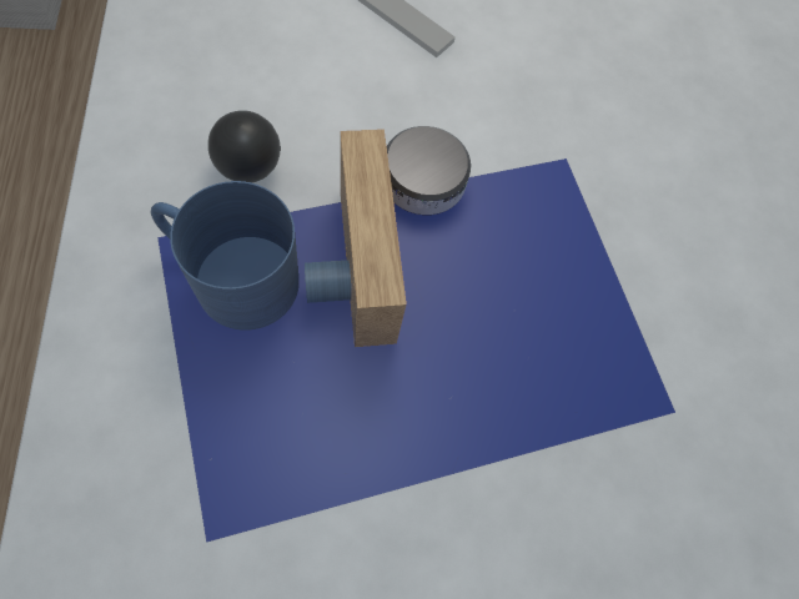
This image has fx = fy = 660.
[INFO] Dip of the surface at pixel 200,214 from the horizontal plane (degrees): 89°
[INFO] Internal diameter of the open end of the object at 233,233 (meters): 0.093 metres
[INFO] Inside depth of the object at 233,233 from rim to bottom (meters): 0.091 metres
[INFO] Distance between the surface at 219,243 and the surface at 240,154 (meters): 0.084 metres
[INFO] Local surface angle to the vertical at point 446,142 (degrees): 89°
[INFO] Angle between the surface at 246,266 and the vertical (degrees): 90°
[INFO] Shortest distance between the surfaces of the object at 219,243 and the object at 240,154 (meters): 0.045 metres
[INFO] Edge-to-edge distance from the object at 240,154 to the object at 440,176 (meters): 0.097 metres
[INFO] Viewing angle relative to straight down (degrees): 23°
